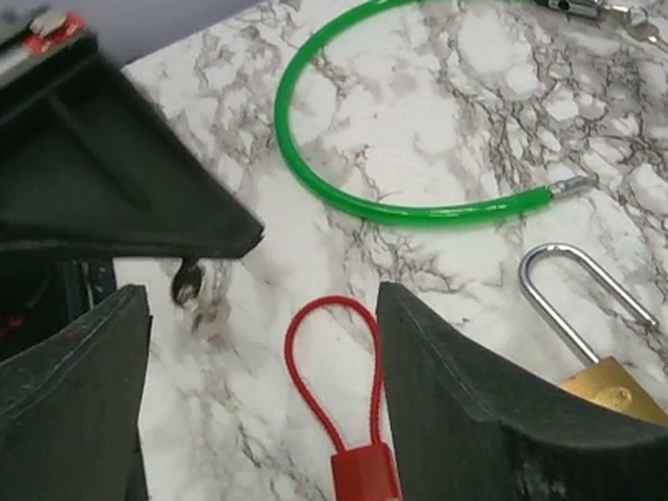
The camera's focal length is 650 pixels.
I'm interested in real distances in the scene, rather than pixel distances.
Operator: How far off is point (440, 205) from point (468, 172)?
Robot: 3.5cm
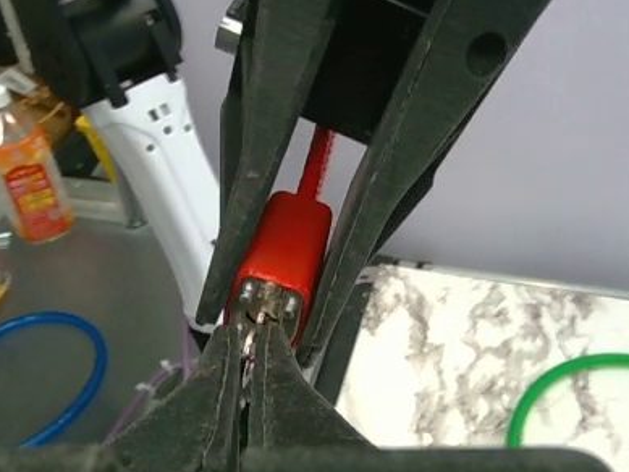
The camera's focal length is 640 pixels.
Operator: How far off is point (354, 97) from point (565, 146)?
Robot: 54.6cm
